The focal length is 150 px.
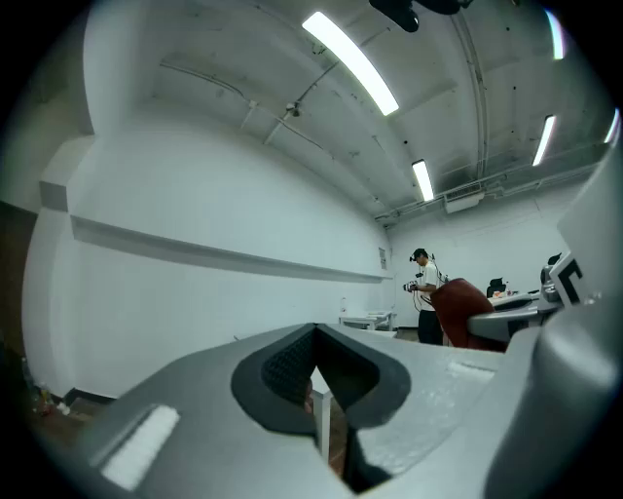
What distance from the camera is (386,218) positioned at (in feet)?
12.011

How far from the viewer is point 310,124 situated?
1.674 meters

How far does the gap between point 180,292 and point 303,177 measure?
6.816 feet

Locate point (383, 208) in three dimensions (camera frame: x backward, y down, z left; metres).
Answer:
(-3.291, -1.014, -1.691)

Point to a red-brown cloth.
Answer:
(459,310)

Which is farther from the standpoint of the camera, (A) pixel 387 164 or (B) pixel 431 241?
(B) pixel 431 241

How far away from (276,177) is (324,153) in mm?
881

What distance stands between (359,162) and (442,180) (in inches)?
81.43

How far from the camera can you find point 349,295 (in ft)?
7.866

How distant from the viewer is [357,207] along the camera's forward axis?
3.119 metres

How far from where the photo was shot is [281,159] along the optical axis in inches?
74.23

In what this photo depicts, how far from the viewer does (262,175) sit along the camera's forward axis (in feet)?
5.246

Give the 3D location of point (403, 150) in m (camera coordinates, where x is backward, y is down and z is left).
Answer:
(-1.970, -1.678, -1.523)

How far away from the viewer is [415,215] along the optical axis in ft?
11.506

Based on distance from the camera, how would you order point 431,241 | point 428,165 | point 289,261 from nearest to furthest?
1. point 289,261
2. point 428,165
3. point 431,241

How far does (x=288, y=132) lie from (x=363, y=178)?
1655 mm

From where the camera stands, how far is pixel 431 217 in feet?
10.473

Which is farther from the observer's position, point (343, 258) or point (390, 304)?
point (390, 304)
